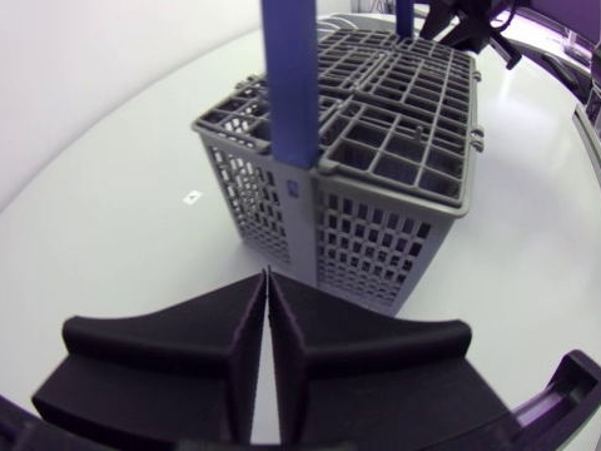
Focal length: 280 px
farther from lens, the spot at 433,78 or the spot at 451,233 = spot at 451,233
line length the spot at 133,132 to the spot at 210,120 (meters) = 0.330
depth at the spot at 253,87 (meters) = 0.168
farther from camera (the spot at 134,125 vs the spot at 210,120) = spot at 134,125
distance camera to the spot at 133,132 (meters) = 0.387
the spot at 74,277 distance to camera (meters) = 0.223
